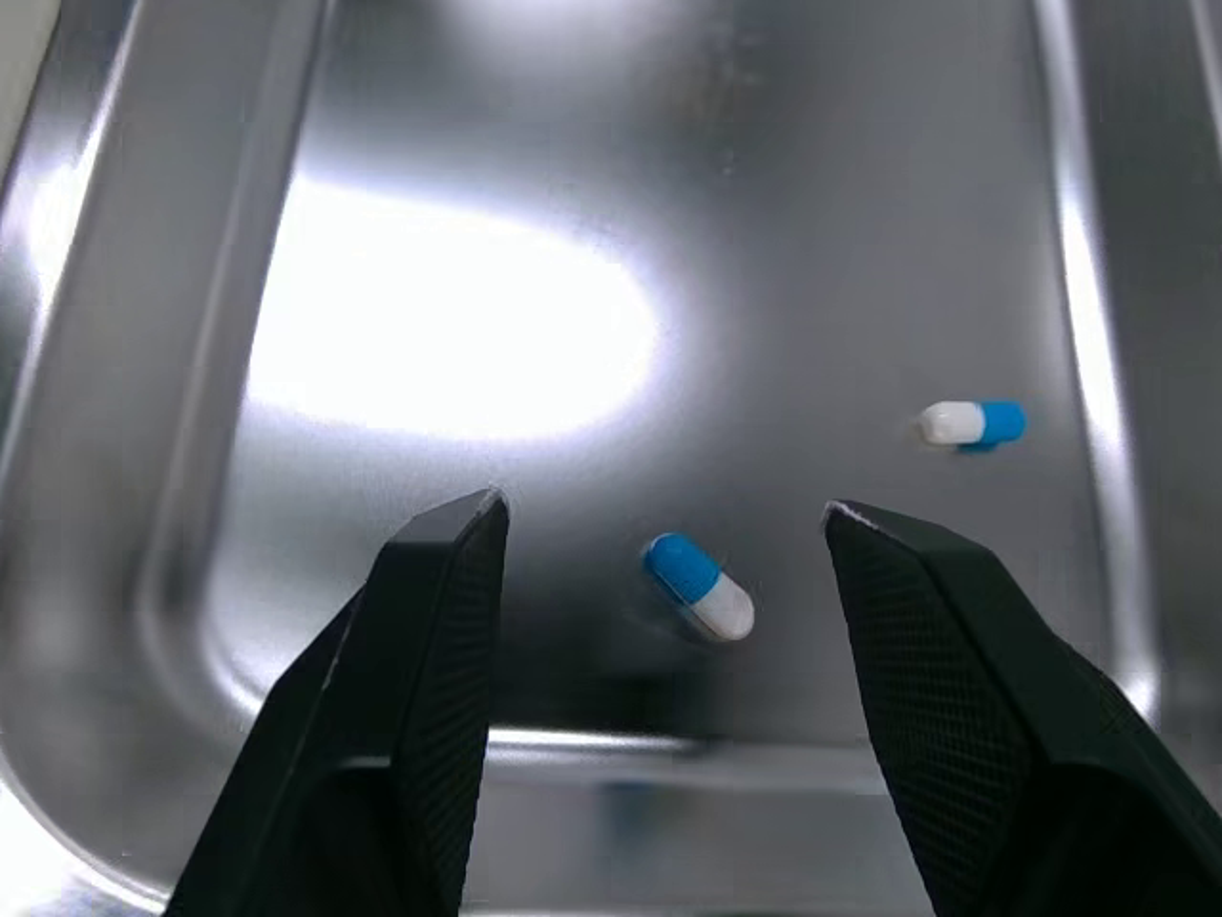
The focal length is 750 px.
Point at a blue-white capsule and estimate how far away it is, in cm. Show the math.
Pixel: (676, 562)
Endpoints: (655, 540), (747, 632)
Apparent span = √((747 − 655)² + (632 − 540)²) = 130 px
Physical span ≈ 2.1 cm
Distance from the camera = focal length × physical span / apparent span = 750 × 2.1 / 130 = 12.1 cm
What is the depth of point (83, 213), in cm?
10.0
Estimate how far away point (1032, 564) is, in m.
0.139
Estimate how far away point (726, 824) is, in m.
0.110
